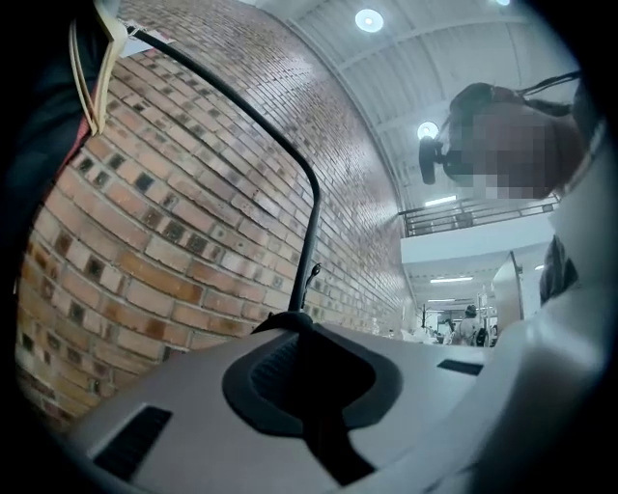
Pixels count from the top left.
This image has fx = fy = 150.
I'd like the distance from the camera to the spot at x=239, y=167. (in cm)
It's 46.3cm away.

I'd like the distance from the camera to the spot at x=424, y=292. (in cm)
It's 438.6cm away.

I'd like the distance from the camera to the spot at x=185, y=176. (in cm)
It's 32.6cm away.

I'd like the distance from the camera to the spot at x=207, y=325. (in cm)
It's 32.8cm away.

